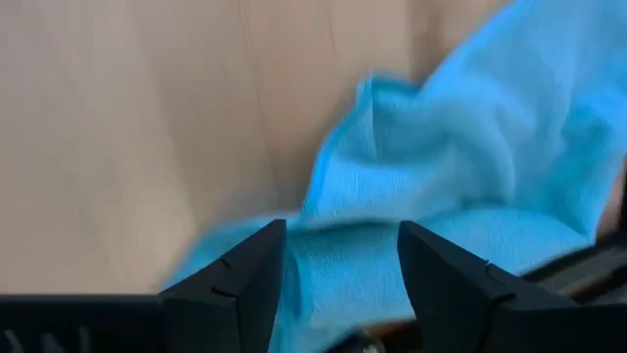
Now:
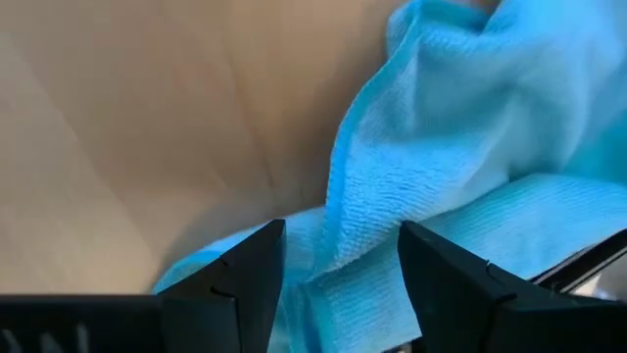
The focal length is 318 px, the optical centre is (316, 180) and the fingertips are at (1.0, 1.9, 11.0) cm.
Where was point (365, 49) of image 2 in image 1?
[344, 102]
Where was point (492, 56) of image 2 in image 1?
[424, 112]
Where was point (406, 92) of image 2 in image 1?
[366, 131]
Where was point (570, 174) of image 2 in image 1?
[516, 207]
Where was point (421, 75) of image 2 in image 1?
[375, 122]
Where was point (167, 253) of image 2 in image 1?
[201, 223]
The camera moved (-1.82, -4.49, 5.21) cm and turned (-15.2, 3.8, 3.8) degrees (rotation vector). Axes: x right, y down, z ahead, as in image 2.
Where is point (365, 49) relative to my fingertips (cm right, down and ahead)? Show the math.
Same point in image 1: (344, 102)
Lens distortion: small
Without the rotation = (344, 102) rotated by (15.2, -3.8, -3.8) degrees = (316, 3)
Parallax in x = 316 - 365 = -49 px
Pixels from centre = 316 - 316 = 0 px
Depth = (focal length * move right - pixels from centre * move ahead) / parallax = (318 * (-1.82) - 0 * 5.21) / (-49) = (-578.76 - 0) / (-49) = -578.76 / (-49) = 11.8 cm
Right of the camera = (x - centre x) * depth / focal length = (365 - 316) * 11.8 / 318 = 1.8 cm
Down from the camera = (y - centre y) * depth / focal length = (49 - 180) * 11.8 / 318 = -4.9 cm
Offset = (right, down, depth) - fingertips = (1.8, -4.9, 11.8) - (1.0, 1.9, 11.0) = (0.8, -6.8, 0.8) cm
Would the fingertips close on that exact spot? no
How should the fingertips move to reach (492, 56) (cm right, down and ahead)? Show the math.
Same point in image 1: (424, 112)
Lens distortion: small
Without the rotation = (424, 112) rotated by (15.2, -3.8, -3.8) degrees = (403, 11)
Parallax in x = 403 - 492 = -89 px
Pixels from centre = 403 - 316 = 87 px
Depth = (focal length * move right - pixels from centre * move ahead) / parallax = (318 * (-1.82) - 87 * 5.21) / (-89) = (-578.76 - 453.27) / (-89) = -1032.03 / (-89) = 11.6 cm
Right of the camera = (x - centre x) * depth / focal length = (492 - 316) * 11.6 / 318 = 6.4 cm
Down from the camera = (y - centre y) * depth / focal length = (56 - 180) * 11.6 / 318 = -4.5 cm
Offset = (right, down, depth) - fingertips = (6.4, -4.5, 11.6) - (1.0, 1.9, 11.0) = (5.4, -6.4, 0.6) cm
Would the fingertips close on that exact spot? no
